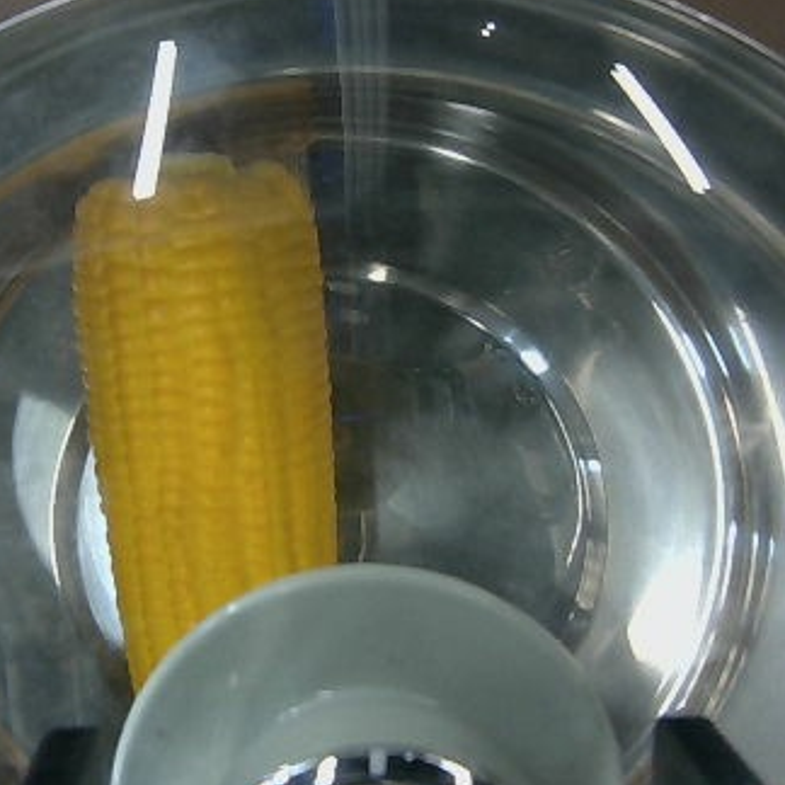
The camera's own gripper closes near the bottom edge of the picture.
What translation of the gripper, in its own frame, lands the fingertips on the corn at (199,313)? Answer: left by 2.9cm; up by 6.0cm; forward by 5.9cm
Does the pot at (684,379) lie on the left-hand or right-hand side of the gripper? Answer: right
I need the approach-axis distance from the fingertips to the pot. Answer: 8.5cm
In the picture from the camera on the wrist, what's the up/down difference between the pot and the gripper's direction line? Answer: up by 4.4cm
